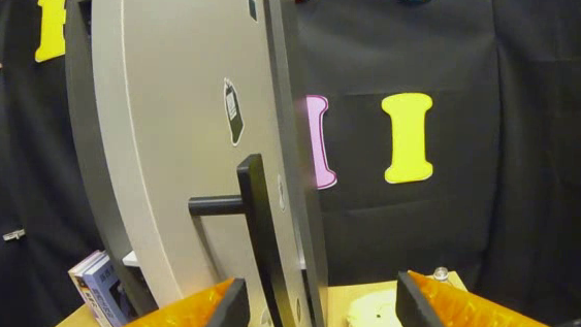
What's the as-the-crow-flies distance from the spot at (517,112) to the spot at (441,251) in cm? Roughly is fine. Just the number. 57
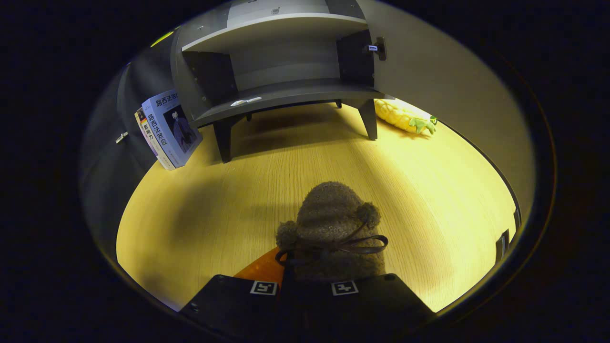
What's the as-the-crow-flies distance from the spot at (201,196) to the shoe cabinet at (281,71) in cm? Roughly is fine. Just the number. 47
